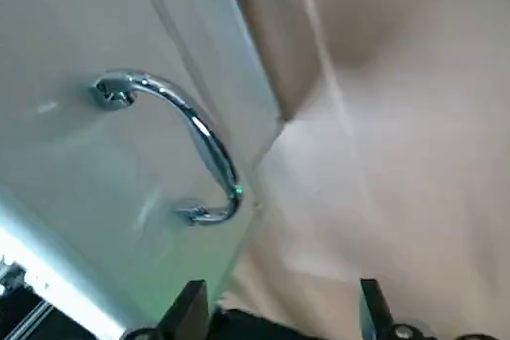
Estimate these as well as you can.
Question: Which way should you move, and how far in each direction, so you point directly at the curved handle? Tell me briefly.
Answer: Just 102 millimetres left and 87 millimetres up.

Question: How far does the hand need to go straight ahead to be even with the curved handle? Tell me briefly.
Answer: 68 millimetres.

